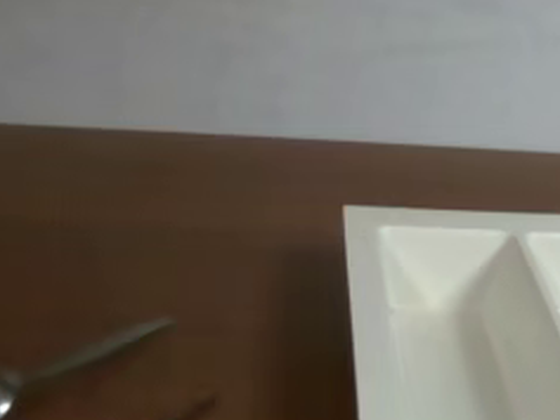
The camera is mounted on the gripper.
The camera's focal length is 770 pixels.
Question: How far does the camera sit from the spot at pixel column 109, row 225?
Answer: 497 mm

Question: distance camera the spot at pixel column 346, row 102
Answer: 604 mm

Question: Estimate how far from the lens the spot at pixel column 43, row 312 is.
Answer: 415 mm

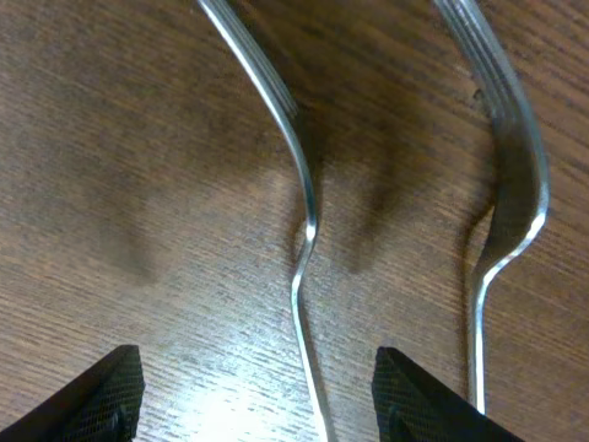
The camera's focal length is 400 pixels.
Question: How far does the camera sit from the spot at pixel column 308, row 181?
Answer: 107 mm

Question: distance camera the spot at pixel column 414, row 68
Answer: 103 mm

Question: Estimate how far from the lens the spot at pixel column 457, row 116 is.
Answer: 109 mm

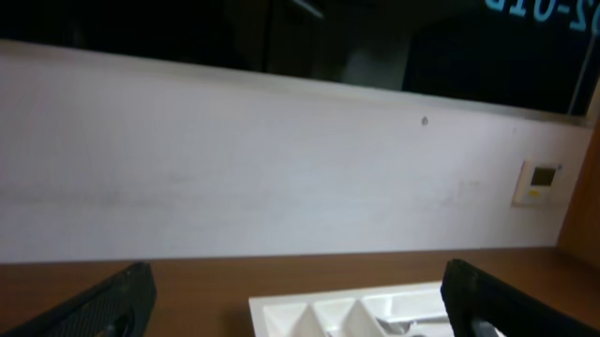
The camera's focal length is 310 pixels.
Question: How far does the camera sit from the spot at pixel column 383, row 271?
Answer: 665 mm

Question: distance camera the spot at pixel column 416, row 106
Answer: 681 mm

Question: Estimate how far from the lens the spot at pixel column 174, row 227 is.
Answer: 600 mm

